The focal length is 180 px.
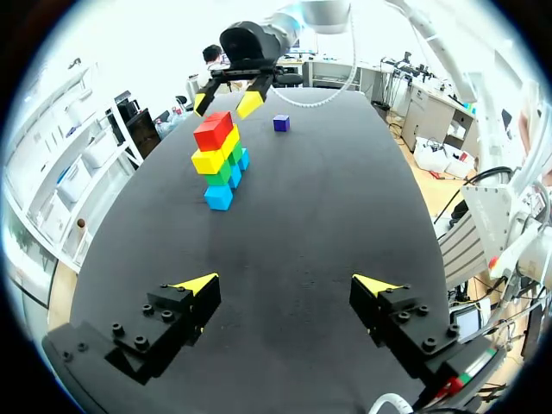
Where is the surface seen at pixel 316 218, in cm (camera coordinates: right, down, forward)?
(4.5, 1.0, 24.8)

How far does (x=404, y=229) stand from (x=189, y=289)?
26.8 centimetres

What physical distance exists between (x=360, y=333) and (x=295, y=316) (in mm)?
76

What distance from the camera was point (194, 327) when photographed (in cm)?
6.4

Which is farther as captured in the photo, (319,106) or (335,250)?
(319,106)

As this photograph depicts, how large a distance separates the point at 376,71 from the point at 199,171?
298.3 cm

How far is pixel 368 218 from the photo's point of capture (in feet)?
0.791

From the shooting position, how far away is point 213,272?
8.10 inches

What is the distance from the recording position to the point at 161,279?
19.7 cm

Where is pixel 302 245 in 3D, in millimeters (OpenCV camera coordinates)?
(22, 42, 224)

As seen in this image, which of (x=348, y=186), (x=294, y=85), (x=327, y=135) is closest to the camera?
(x=348, y=186)

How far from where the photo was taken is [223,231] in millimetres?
243

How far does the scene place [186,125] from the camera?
51.3 cm

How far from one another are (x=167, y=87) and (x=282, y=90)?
2.239 meters

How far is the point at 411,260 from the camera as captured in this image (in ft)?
0.639

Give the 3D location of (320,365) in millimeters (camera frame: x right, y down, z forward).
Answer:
(37, 158, 134)

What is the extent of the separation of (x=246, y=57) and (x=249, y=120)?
25.2 cm

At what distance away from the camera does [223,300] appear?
7.23 inches

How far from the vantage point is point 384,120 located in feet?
6.346

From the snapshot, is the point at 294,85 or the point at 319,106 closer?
the point at 319,106

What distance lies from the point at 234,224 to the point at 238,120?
1.206 ft

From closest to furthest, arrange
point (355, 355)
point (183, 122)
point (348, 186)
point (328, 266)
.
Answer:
point (355, 355) < point (328, 266) < point (348, 186) < point (183, 122)

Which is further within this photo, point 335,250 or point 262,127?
point 262,127
